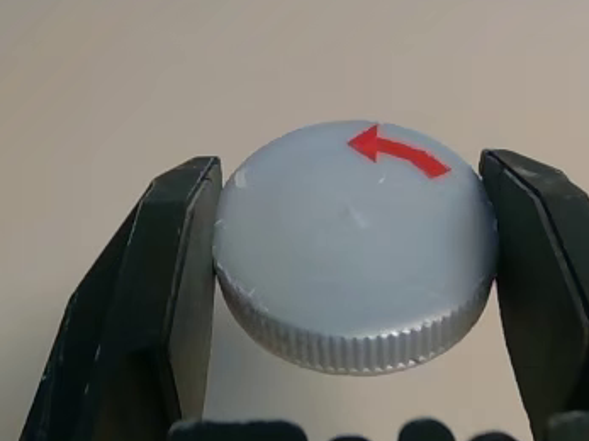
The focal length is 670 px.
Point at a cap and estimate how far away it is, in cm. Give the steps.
Position in the image: (355, 248)
Opposite edges: (214, 247), (494, 247)
Apparent size = 494 − 214 = 280 px
Real size ≈ 4.8 cm
Depth = focal length × real size / apparent size = 670 × 4.8 / 280 = 11.5 cm
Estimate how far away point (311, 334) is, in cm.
10.2
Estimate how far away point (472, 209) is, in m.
0.117
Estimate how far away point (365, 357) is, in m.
0.102
